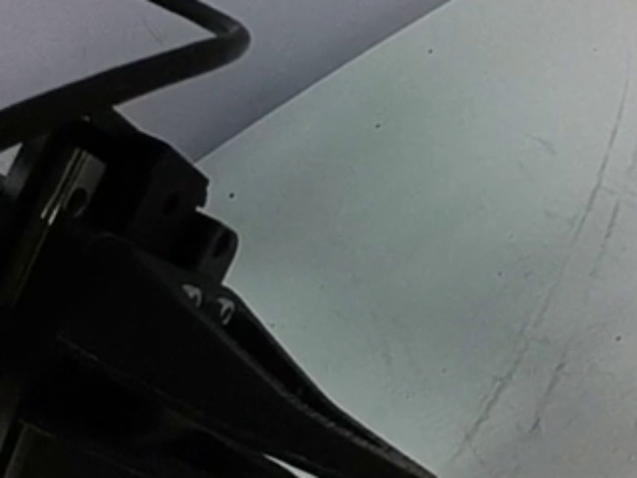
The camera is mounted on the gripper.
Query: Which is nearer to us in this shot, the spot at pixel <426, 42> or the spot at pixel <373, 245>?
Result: The spot at pixel <373, 245>
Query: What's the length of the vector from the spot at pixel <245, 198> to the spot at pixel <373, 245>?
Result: 146mm
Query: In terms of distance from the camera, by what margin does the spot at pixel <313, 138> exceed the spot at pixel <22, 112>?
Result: 453mm
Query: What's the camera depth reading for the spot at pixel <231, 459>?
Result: 131mm
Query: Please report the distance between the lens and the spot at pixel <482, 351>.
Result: 342mm
